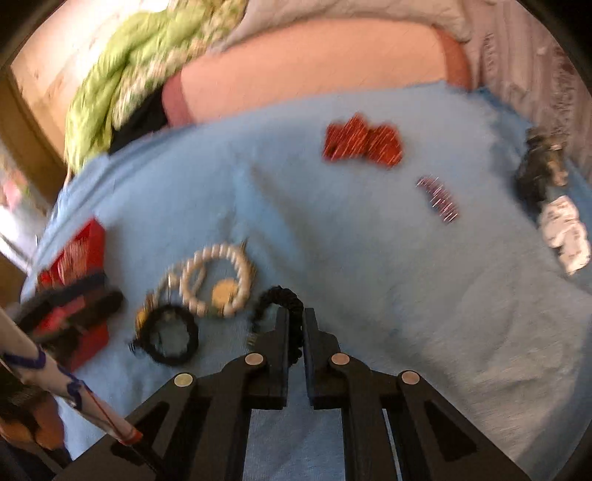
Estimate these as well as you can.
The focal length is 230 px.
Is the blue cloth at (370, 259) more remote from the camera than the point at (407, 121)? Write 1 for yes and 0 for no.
0
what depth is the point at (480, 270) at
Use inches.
5.4 in
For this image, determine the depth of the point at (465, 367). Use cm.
10.5 cm
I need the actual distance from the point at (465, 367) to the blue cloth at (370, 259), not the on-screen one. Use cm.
11.1 cm
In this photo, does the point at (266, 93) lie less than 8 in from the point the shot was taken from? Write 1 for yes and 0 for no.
0
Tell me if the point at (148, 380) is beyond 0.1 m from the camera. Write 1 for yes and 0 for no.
1
